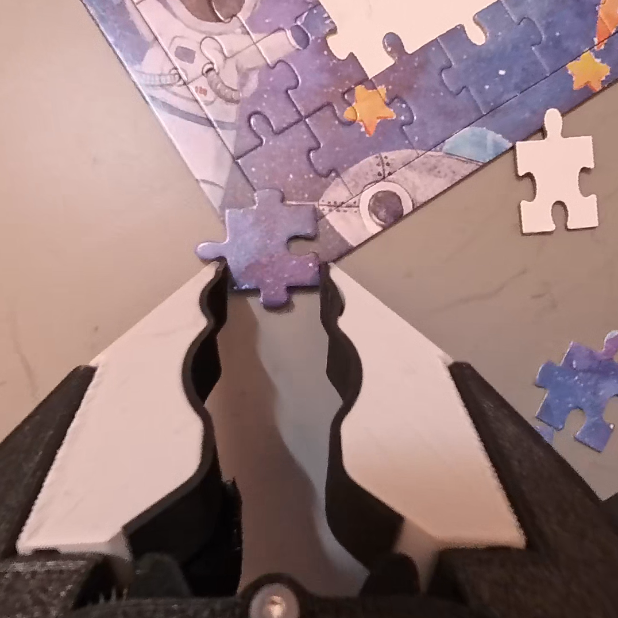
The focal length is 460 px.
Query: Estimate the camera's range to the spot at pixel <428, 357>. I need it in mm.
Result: approx. 97 mm
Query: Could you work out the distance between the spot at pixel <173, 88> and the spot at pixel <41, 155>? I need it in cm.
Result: approx. 4.9 cm
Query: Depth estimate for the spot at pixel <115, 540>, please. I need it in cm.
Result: approx. 6.1 cm
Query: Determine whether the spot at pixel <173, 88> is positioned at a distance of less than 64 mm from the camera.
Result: no
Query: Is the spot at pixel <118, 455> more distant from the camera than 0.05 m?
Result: yes
